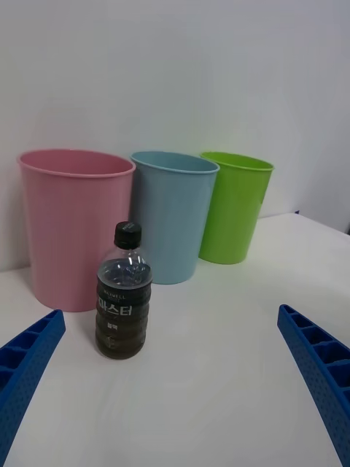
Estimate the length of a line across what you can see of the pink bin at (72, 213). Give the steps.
True size ≈ 26.6 cm
Edges: (76, 150), (76, 311)
Apparent size = 311 − 150 = 161 px
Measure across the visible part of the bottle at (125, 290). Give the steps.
True size ≈ 6.4 cm
Edges: (97, 289), (150, 291)
Apparent size = √((150 − 97)² + (291 − 289)²) = 53 px
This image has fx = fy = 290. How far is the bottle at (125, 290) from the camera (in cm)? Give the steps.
Depth = focal length × true size ÷ apparent size = 290 × 6.4 ÷ 53 = 35.0 cm
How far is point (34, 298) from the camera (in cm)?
46.6
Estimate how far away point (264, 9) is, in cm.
58.6
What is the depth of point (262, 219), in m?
0.935
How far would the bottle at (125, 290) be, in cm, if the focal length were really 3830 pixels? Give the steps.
Depth = focal length × true size ÷ apparent size = 3830 × 6.4 ÷ 53 = 462.5 cm
